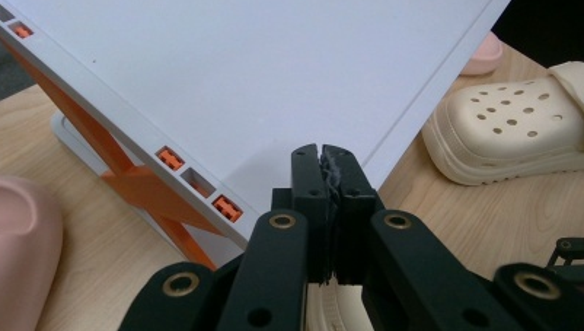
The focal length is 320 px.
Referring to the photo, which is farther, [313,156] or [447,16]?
[447,16]

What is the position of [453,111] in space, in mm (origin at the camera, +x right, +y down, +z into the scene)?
(158, -53, 309)

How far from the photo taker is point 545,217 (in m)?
0.336

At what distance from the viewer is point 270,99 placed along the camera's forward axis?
129mm

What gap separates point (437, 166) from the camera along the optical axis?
1.131 ft

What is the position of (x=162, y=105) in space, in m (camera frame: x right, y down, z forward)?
(-0.049, -0.022, 0.118)

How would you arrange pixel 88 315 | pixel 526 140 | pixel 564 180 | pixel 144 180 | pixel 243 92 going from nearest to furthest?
pixel 243 92 < pixel 144 180 < pixel 88 315 < pixel 526 140 < pixel 564 180

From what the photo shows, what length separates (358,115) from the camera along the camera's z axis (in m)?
0.133

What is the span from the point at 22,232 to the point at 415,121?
249mm

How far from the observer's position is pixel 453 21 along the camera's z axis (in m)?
0.180

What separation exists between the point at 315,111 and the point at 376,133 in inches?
1.05

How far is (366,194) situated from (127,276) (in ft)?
0.757

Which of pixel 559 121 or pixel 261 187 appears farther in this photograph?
pixel 559 121

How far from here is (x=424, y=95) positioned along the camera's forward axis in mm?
145

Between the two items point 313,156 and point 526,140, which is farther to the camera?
point 526,140

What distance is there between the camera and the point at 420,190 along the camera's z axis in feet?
1.071

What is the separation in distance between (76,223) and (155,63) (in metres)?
0.195

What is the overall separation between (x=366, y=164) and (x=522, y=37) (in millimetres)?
675

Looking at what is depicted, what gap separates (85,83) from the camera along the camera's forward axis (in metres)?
0.114

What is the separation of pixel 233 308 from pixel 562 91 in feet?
1.260

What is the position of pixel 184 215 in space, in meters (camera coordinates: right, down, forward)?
(-0.051, 0.023, 0.148)

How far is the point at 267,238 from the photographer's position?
0.215ft

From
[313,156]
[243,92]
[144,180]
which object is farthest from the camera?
[144,180]
